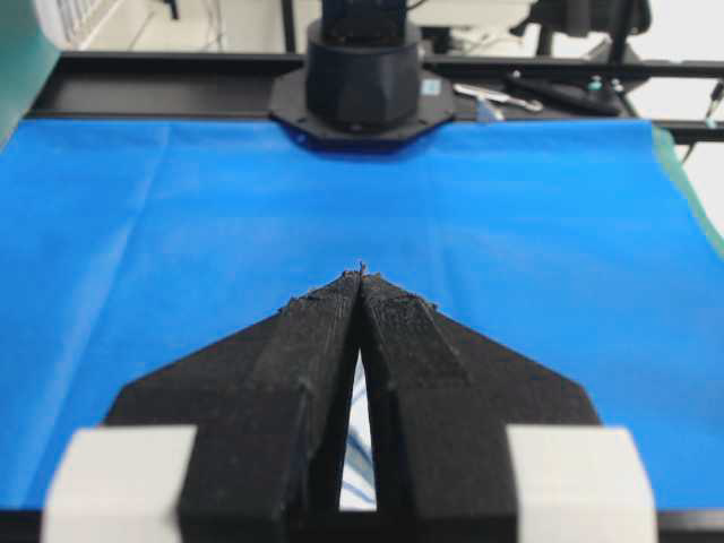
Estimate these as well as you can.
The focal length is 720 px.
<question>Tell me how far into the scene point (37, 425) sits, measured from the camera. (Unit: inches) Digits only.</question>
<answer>18</answer>
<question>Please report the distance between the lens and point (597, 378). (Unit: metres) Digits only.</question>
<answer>0.49</answer>
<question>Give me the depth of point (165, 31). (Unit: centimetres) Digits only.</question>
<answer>320</answer>
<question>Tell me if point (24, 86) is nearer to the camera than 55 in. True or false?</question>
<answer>true</answer>
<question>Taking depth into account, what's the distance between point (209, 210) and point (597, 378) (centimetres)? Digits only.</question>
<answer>37</answer>
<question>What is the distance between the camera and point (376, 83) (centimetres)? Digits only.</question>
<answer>74</answer>
